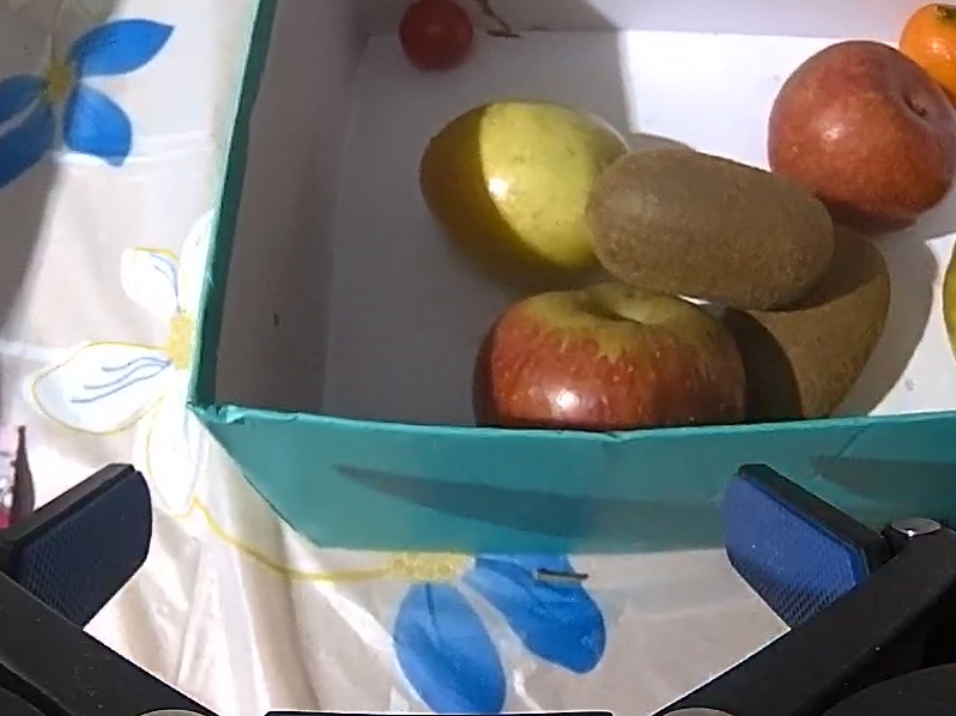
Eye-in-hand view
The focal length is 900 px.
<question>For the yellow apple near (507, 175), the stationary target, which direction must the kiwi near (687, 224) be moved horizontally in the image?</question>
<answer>Left</answer>
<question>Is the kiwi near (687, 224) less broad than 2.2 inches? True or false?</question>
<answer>True</answer>
